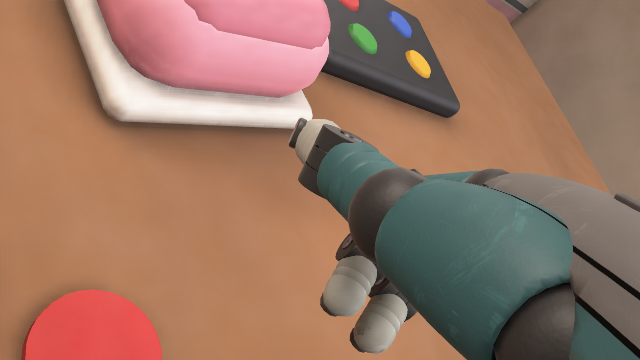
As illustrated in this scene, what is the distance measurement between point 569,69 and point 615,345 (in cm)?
239.0

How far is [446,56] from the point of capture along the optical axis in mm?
781

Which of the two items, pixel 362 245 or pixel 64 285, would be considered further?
pixel 64 285

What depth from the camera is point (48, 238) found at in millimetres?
268

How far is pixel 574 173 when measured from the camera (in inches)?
34.75

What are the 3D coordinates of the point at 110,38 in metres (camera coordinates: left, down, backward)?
(0.122, -0.082, -0.335)

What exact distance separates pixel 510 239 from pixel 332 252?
322mm

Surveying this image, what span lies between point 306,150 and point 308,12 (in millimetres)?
252

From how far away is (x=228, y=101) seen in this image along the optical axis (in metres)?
0.377

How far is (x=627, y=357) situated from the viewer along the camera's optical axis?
0.199ft

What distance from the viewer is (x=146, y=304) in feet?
0.930

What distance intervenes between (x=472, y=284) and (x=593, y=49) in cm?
236.7

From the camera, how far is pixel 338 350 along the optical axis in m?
0.353

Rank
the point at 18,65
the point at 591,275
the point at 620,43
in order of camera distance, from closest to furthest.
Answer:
1. the point at 591,275
2. the point at 18,65
3. the point at 620,43

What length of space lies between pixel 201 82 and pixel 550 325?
305 mm

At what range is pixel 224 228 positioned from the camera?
0.345m

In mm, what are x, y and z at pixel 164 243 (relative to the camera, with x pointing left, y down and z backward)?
(84, 34, -310)

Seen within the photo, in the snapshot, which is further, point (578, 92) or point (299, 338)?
point (578, 92)

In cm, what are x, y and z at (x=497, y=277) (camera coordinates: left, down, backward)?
(-2.4, 1.3, -7.8)

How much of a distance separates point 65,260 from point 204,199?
0.315 ft

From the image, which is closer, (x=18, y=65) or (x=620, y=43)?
(x=18, y=65)

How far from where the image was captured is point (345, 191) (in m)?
0.113

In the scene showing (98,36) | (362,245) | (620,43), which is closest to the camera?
(362,245)
